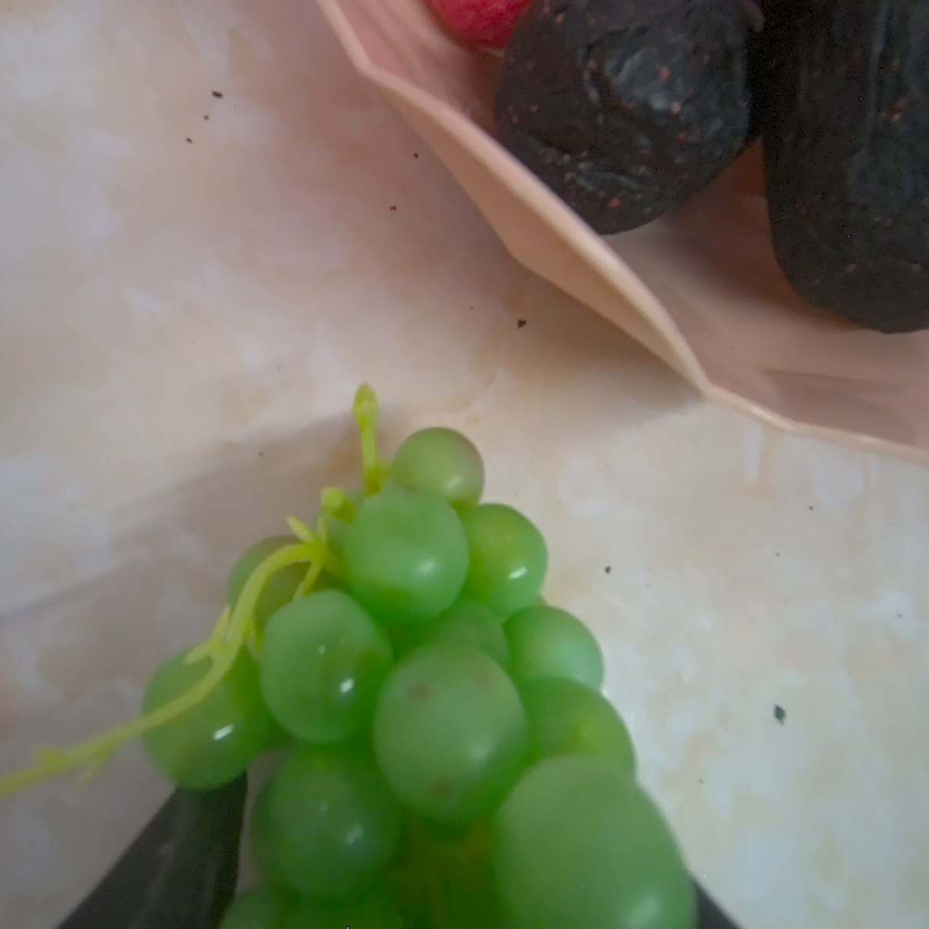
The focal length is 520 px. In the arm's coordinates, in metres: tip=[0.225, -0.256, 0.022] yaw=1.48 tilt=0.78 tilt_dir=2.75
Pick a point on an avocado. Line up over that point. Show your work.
Avocado: at (622, 85)
Going straight down, the gripper lands at: (369, 742)
Error right in the image ≈ 0.035 m
Error up in the image ≈ 0.115 m
Image right, in the arm's axes = (cos(yaw), sin(yaw)) = (cos(1.48), sin(1.48)) = (0.091, 0.996)
Image up, in the arm's axes = (-sin(yaw), cos(yaw)) = (-0.996, 0.091)
Move = error right × image right + error up × image up = 0.035 × (0.091, 0.996) + 0.115 × (-0.996, 0.091) = (-0.111, 0.045) m
New position = tip + move = (0.225, -0.256) + (-0.111, 0.045) = (0.114, -0.211) m
Length of the move = √((-0.111)² + 0.045²) = 0.120 m
Lined up before moving (within 0.02 m)? 0.120 ≥ 0.02, so no
